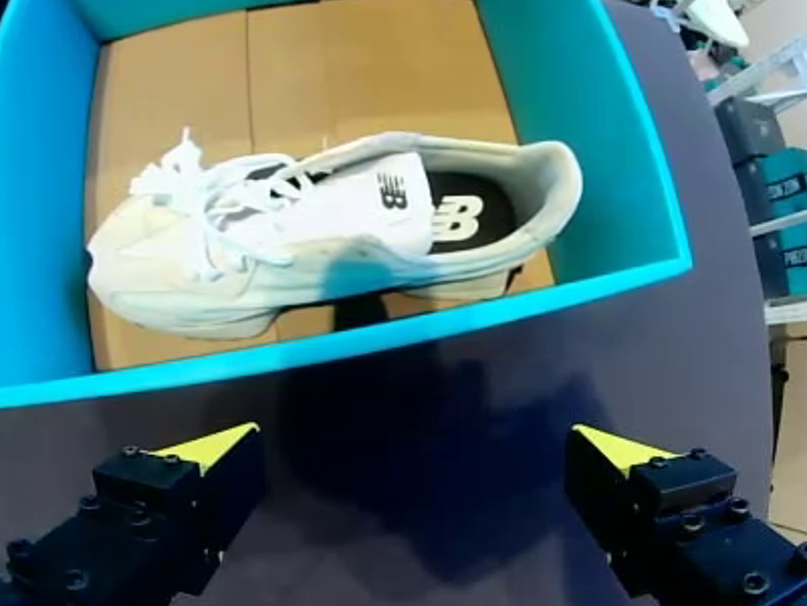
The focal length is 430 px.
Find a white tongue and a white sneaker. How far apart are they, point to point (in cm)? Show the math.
White tongue: at (378, 196), depth ≈ 19.4 cm
White sneaker: at (224, 245), depth ≈ 18.2 cm
Gap in the image plane ≈ 7.4 cm
Depth gap = 19.4 - 18.2 = 1.2 cm
Straight-line distance = √(gap in the image plane² + depth gap²) = √(7.4² + 1.2²) = 7.5 cm
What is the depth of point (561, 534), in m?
0.299
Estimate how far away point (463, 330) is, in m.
0.160
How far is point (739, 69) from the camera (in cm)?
143.5
